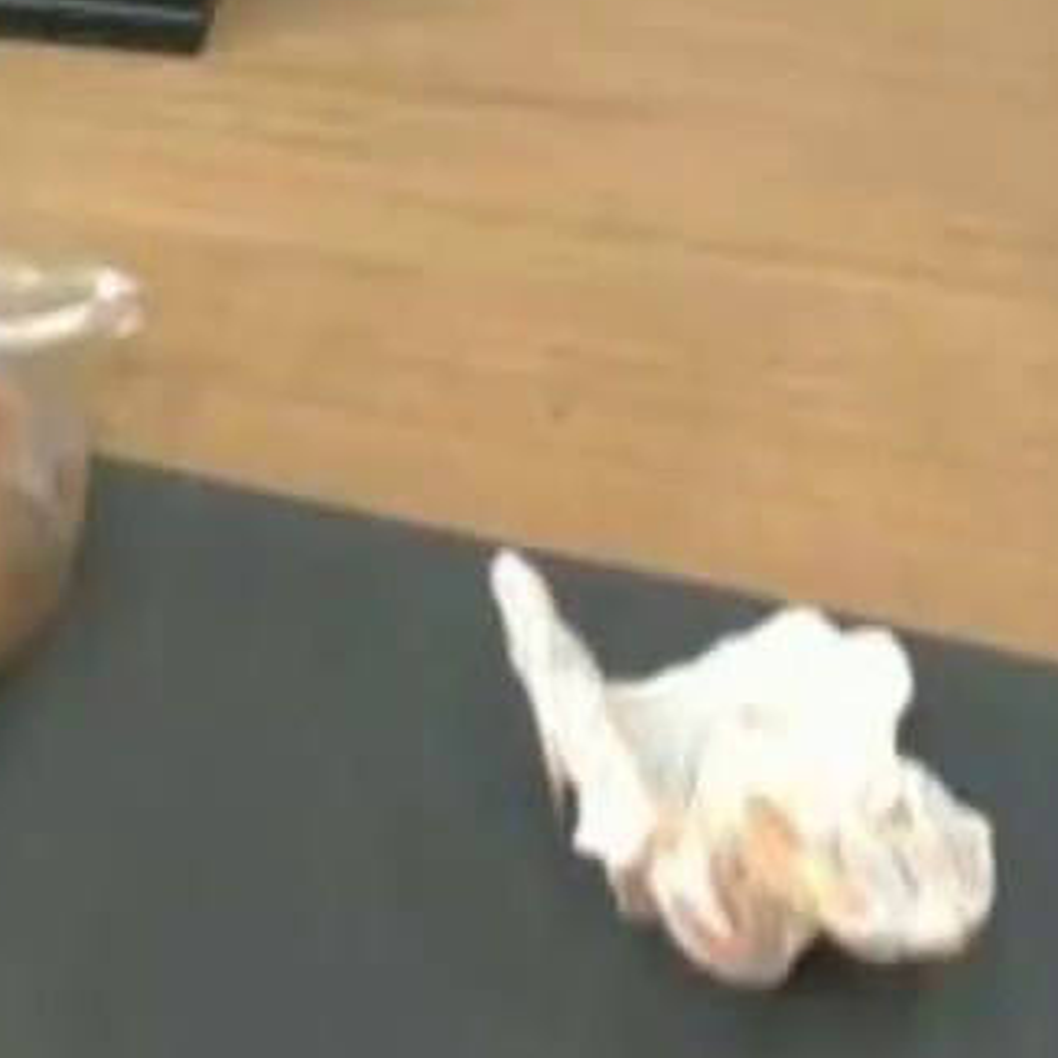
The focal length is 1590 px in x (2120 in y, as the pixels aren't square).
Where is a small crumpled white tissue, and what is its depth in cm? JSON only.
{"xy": [753, 802], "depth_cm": 26.1}
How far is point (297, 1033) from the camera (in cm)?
25.5
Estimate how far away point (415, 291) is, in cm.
37.4
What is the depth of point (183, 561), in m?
0.312
